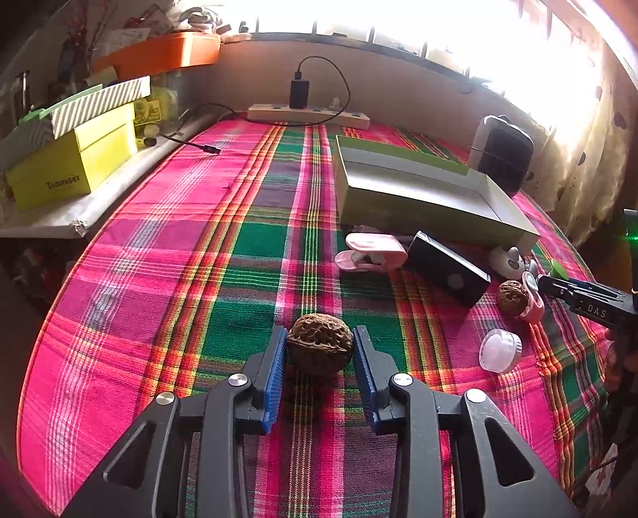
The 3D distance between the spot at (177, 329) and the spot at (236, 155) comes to 9.8 inches.
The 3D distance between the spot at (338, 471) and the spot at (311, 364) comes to 2.2 inches.
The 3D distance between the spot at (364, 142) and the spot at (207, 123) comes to 15.7 inches.
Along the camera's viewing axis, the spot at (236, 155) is 11.2 inches out.
